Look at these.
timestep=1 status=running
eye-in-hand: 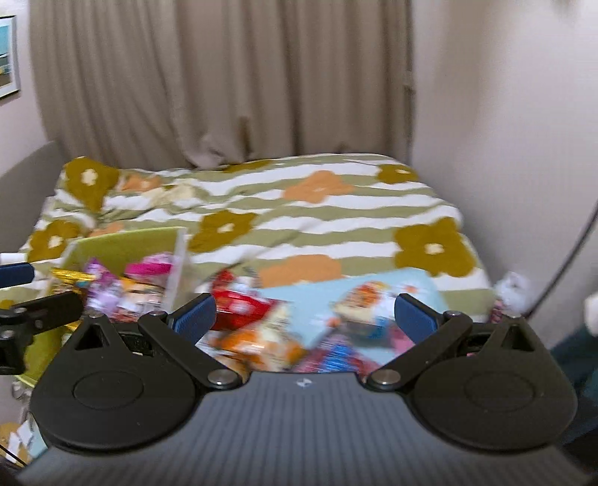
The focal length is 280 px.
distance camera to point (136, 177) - 46.0 inches
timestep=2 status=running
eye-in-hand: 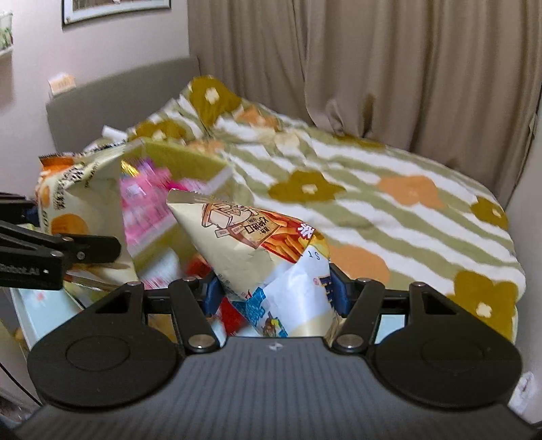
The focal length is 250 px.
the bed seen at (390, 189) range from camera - 33.5 inches
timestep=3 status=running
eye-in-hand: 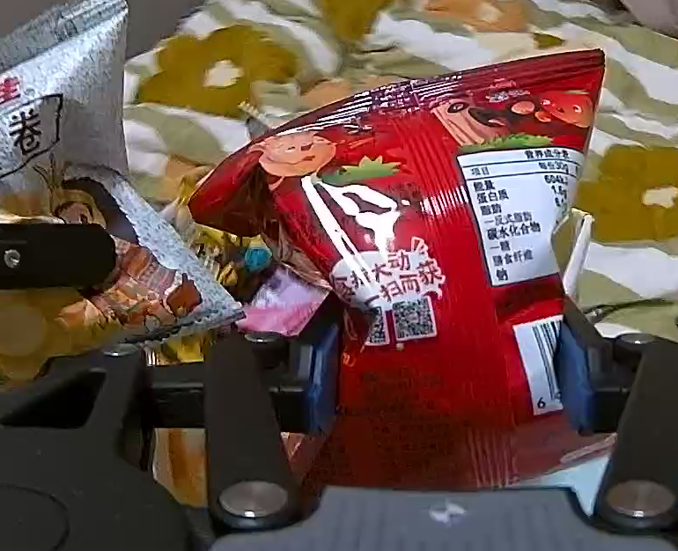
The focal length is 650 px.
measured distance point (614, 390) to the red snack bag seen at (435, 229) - 1.9 inches
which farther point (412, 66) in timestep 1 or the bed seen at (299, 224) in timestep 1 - point (412, 66) in timestep 1
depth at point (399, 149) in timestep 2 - 47.1 inches
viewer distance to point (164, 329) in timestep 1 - 3.0 inches
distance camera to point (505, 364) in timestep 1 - 2.0 inches
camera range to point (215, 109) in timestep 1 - 48.9 inches
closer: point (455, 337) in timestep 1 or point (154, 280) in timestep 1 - point (455, 337) in timestep 1
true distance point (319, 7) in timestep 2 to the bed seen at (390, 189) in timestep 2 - 36.9 inches
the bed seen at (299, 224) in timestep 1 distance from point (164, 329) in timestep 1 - 33.3 inches
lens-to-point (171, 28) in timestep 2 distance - 50.3 inches
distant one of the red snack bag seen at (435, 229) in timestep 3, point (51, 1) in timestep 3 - point (51, 1) in timestep 3
